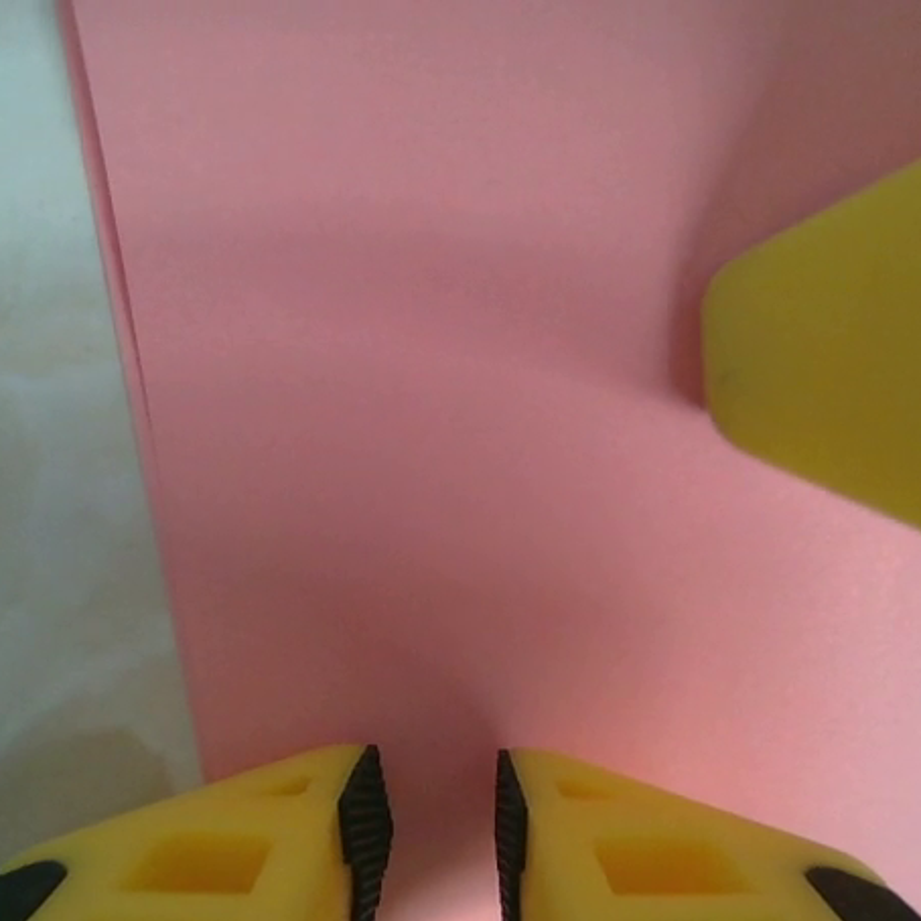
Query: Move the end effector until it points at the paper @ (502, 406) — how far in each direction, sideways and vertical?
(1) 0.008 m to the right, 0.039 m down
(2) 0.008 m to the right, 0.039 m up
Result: (2)
